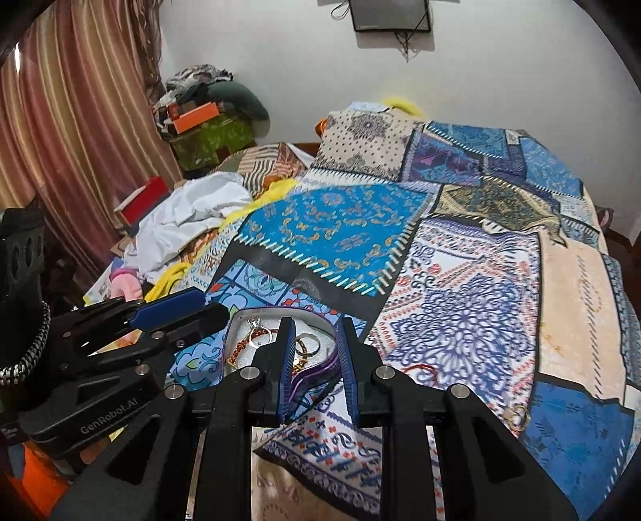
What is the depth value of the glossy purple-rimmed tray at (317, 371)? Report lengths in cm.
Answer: 17.3 cm.
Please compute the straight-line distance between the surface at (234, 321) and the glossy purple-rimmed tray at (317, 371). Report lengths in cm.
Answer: 8.8 cm.
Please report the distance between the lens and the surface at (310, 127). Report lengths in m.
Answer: 1.448 m.
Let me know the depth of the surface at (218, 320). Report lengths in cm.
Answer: 13.8 cm.
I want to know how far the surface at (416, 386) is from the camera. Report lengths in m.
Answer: 0.070 m.
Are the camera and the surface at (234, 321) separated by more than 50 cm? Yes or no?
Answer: No.
